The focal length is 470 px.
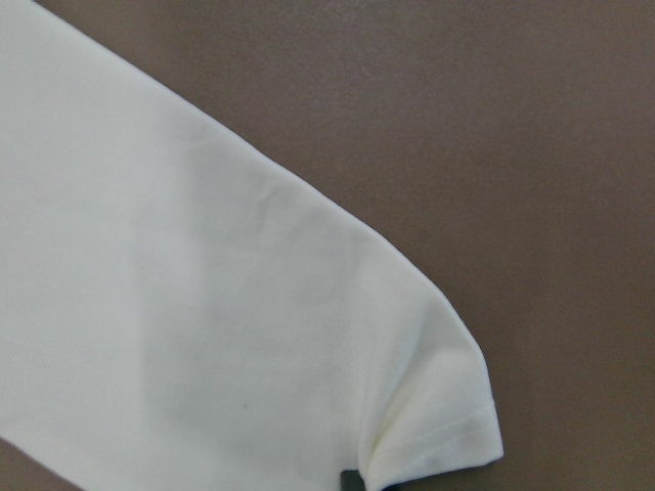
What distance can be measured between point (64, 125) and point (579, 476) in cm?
21.4

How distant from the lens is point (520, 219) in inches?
6.26

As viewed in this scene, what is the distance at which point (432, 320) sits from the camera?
0.15 m

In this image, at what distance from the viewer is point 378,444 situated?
15.1cm

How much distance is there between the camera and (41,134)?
16.3 centimetres

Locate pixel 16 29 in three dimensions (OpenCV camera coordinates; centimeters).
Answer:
(-10.7, -7.4, 16.2)

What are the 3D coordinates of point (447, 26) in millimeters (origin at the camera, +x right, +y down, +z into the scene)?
(40, -72, 157)

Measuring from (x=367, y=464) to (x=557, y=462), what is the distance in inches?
2.62

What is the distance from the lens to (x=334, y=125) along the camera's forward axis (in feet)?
0.52

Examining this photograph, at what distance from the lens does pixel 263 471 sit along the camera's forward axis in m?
0.16

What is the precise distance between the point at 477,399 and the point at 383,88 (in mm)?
107

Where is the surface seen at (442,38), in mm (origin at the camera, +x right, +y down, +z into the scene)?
(38, -68, 157)

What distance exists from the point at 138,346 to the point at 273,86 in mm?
100

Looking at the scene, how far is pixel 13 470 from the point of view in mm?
168

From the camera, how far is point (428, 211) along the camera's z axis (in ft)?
0.53

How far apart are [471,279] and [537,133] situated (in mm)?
53

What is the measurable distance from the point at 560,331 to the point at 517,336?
14 millimetres

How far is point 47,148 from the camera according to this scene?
16.3 centimetres
